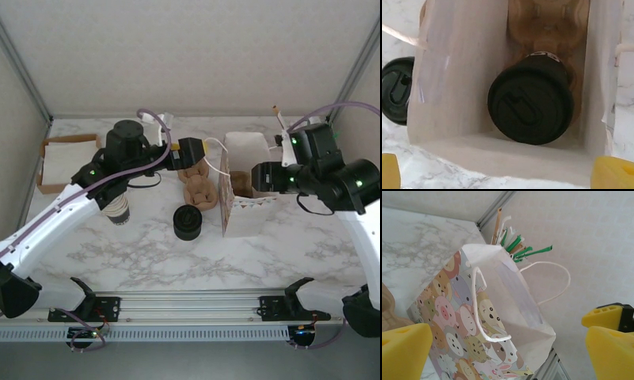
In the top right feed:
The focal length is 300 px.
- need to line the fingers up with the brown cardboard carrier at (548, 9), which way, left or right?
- Pretty sure it's right.
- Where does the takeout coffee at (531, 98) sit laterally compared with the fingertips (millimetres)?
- From here, 35 millimetres right.
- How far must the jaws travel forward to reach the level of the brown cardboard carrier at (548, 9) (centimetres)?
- The brown cardboard carrier at (548, 9): 34.4 centimetres.
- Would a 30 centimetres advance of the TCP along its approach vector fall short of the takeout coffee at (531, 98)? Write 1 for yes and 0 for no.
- 0
